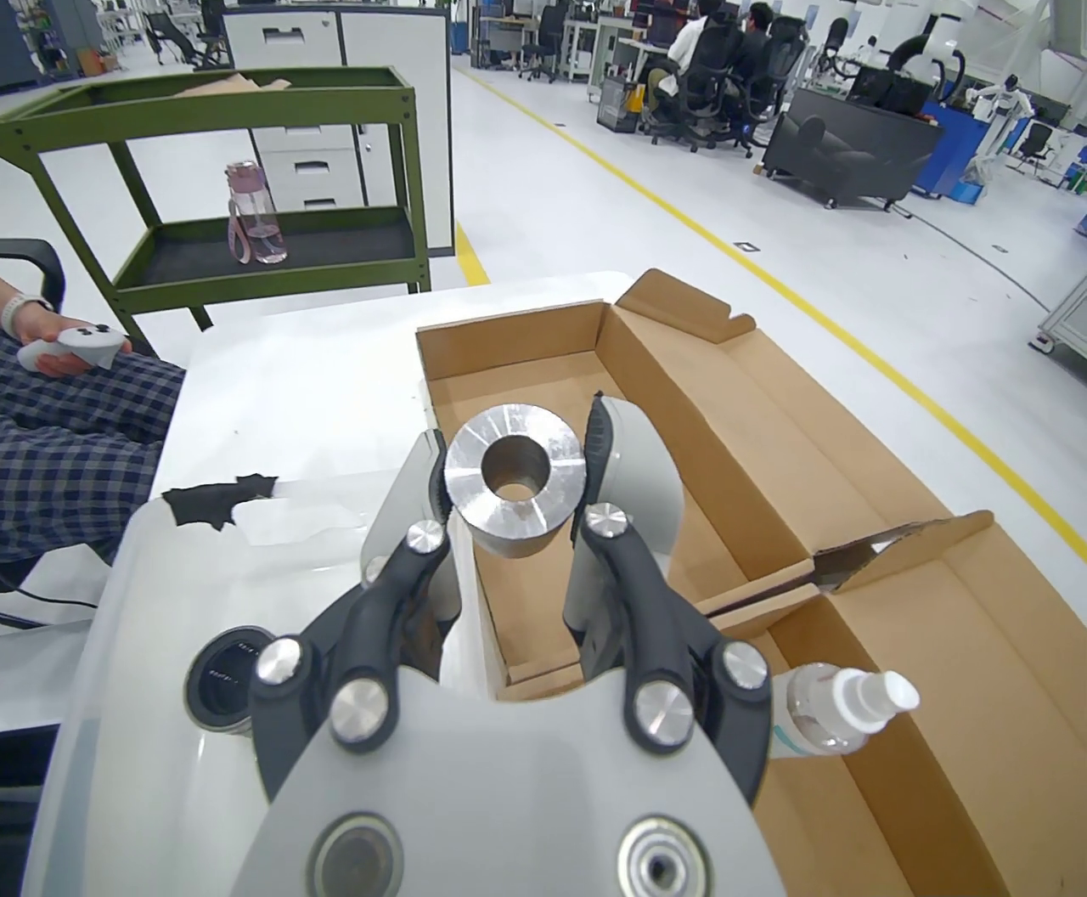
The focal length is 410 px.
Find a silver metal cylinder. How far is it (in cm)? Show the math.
Position in the image: (463, 467)
Edge pixels: (478, 414), (554, 532)
Size in pixels = √((554 - 478)² + (532 - 414)²) = 140 px
Physical size ≈ 3.8 cm
Depth = focal length × physical size / size in pixels = 410 × 3.8 / 140 = 11.1 cm
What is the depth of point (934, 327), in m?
1.828
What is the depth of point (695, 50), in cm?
322.5
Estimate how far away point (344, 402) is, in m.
0.433
